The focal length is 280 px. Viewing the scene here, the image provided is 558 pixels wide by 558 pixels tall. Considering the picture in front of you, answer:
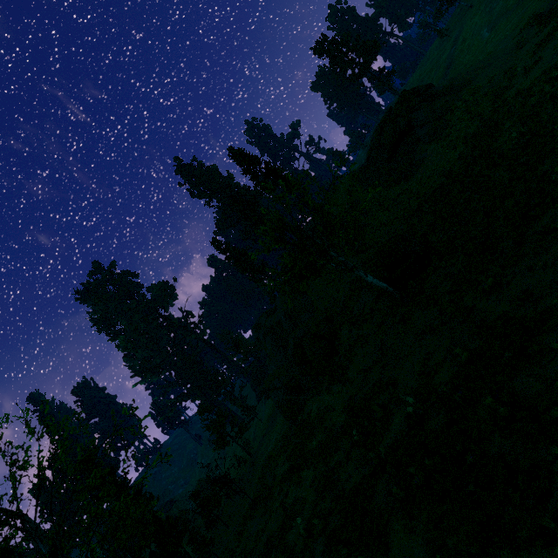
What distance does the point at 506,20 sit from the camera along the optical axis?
34406 millimetres

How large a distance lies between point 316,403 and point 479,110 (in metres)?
28.1

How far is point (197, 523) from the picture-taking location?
62062 millimetres

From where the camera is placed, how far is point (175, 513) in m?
77.6

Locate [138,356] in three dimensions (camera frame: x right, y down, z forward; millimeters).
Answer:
(-36590, 20051, 72500)

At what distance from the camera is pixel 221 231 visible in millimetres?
72625

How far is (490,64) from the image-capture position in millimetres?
25750

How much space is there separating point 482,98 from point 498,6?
30.8m

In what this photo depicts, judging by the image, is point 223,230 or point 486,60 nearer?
point 486,60

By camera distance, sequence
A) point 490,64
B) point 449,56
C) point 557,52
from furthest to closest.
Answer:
point 449,56
point 490,64
point 557,52

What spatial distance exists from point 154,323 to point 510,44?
82.9 m

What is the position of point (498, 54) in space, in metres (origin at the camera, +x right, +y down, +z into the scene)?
(20.30, -20.78, 25.83)

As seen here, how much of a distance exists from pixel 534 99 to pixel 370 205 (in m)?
14.7

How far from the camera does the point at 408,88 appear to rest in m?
65.8

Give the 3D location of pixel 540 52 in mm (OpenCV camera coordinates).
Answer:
(17754, -15382, 18969)

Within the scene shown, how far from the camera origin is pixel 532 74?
17.7 meters

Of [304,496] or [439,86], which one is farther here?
[439,86]

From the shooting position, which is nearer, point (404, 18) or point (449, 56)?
point (449, 56)

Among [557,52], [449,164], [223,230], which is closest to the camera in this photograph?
[557,52]

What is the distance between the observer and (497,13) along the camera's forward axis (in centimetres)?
3744

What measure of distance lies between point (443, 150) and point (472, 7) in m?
49.9

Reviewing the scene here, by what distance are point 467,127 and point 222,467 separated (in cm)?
7984

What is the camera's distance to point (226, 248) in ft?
168
